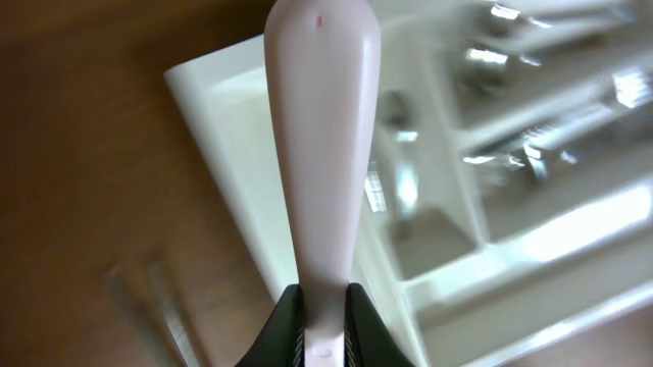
Report the depth value at pixel (270, 342). Answer in m. Just the number.
0.062
What's the camera depth reading for pixel (107, 125)? Answer in m. Just the number.
0.265
Looking at this photo, is pixel (533, 281) farther from the camera than pixel (26, 97)? True or false?
true
pixel (42, 185) further from lens than pixel (611, 162)
True or false?
false
Is pixel (154, 75) in excess of 0.5 meters from the lens? True or false?
false
So how far is pixel (42, 185) from pixel (533, 281)? Answer in m. Just the number.
0.467
